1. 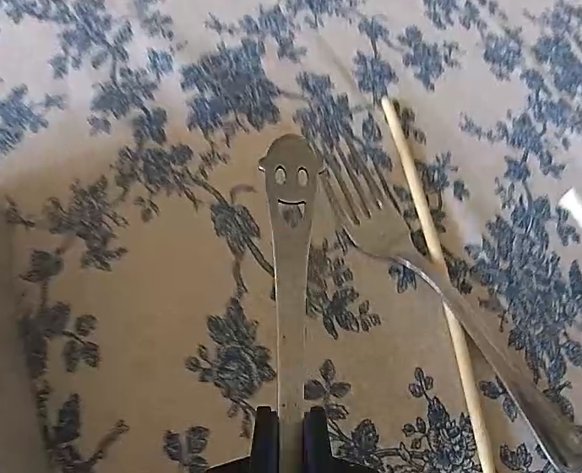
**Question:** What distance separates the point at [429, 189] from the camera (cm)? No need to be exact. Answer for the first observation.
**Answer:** Approx. 24 cm

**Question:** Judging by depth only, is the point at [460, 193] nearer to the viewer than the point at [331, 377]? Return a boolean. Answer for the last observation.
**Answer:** False

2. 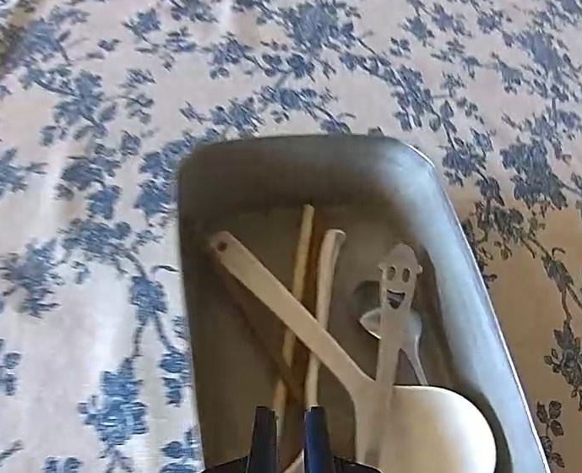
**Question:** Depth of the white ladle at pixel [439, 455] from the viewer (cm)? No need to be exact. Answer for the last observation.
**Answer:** Approx. 19 cm

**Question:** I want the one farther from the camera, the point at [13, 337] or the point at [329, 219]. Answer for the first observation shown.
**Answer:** The point at [329, 219]

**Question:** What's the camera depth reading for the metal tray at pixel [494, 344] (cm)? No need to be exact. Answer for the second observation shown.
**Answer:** Approx. 20 cm

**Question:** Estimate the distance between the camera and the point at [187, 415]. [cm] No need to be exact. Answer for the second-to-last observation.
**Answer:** Approx. 18 cm

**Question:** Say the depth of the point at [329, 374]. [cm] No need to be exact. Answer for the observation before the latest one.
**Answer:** Approx. 19 cm

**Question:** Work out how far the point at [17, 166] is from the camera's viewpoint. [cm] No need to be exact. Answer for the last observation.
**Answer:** Approx. 29 cm

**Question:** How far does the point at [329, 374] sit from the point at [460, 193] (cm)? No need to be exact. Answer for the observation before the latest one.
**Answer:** Approx. 11 cm

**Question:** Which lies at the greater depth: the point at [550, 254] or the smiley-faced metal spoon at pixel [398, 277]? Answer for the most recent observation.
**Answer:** The point at [550, 254]

